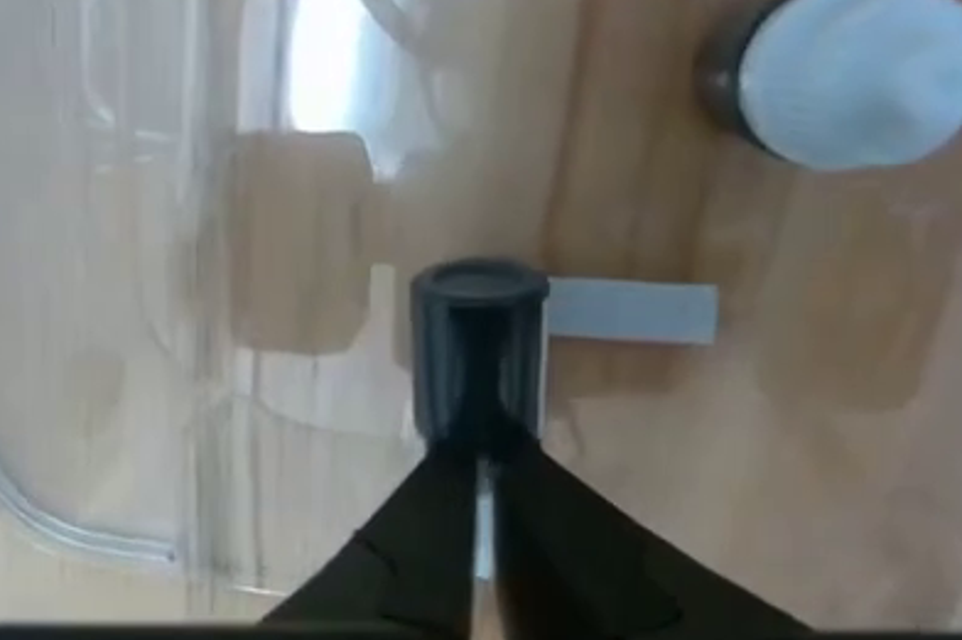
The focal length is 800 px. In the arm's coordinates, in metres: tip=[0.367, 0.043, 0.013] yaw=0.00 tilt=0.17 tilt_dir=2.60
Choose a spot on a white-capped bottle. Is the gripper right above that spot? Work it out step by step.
White-capped bottle: pixel (847, 69)
Spot straight below the gripper: (498, 421)
Error right in the picture ≈ 0.036 m
Error up in the picture ≈ 0.052 m
Picture right, in the arm's axes = (cos(yaw), sin(yaw)) = (cos(0.00), sin(0.00)) = (1.000, 0.000)
Picture up, in the arm's axes = (-sin(yaw), cos(yaw)) = (0.000, 1.000)
Move = error right × picture right + error up × picture up = 0.036 × (1.000, 0.000) + 0.052 × (0.000, 1.000) = (0.036, 0.052) m
New position = tip + move = (0.367, 0.043) + (0.036, 0.052) = (0.403, 0.095) m
Length of the move = √(0.036² + 0.052²) = 0.063 m
Lined up (within 0.02 m)? 0.063 ≥ 0.02, so no
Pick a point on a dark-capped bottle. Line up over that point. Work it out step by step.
Dark-capped bottle: pixel (477, 342)
Spot straight below the gripper: (498, 421)
Error right in the picture ≈ -0.001 m
Error up in the picture ≈ 0.020 m
Picture right, in the arm's axes = (cos(yaw), sin(yaw)) = (cos(0.00), sin(0.00)) = (1.000, 0.000)
Picture up, in the arm's axes = (-sin(yaw), cos(yaw)) = (0.000, 1.000)
Move = error right × picture right + error up × picture up = -0.001 × (1.000, 0.000) + 0.020 × (0.000, 1.000) = (-0.001, 0.020) m
New position = tip + move = (0.367, 0.043) + (-0.001, 0.020) = (0.366, 0.063) m
Length of the move = √((-0.001)² + 0.020²) = 0.02002 m
Lined up before the move (within 0.02 m)? 0.02002 ≥ 0.02, so no
